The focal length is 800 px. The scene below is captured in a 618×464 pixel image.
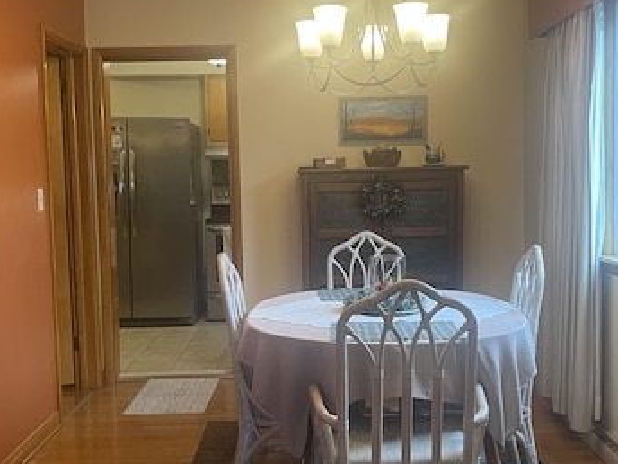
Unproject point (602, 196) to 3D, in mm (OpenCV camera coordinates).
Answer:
(1303, -155, 3529)

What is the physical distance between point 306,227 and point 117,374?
1.54m

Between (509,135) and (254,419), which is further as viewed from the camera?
(509,135)

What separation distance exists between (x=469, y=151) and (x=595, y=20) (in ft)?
4.80

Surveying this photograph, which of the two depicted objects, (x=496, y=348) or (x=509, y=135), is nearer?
(x=496, y=348)

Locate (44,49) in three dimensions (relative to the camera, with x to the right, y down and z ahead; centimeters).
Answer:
(-133, -91, 403)

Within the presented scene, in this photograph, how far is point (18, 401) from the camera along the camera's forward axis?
3.60 m

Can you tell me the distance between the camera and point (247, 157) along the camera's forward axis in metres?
4.86

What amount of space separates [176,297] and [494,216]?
9.80ft

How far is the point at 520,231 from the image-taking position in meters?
4.85

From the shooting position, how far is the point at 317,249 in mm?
4612

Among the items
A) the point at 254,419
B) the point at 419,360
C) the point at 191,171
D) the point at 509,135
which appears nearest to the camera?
the point at 419,360

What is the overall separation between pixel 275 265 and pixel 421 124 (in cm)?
122

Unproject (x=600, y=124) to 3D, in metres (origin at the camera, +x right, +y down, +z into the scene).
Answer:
(1.28, -0.47, 3.50)

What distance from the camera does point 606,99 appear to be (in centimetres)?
349

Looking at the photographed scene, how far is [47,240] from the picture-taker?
13.2 ft

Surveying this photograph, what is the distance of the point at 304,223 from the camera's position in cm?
463

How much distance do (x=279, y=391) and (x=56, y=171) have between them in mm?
2510

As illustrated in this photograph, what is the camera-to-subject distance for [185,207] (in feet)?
22.1

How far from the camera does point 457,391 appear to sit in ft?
8.08

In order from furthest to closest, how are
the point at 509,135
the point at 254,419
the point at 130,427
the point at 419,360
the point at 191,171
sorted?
the point at 191,171, the point at 509,135, the point at 130,427, the point at 254,419, the point at 419,360

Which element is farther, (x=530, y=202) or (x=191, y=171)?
(x=191, y=171)

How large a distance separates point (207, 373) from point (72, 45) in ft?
7.05
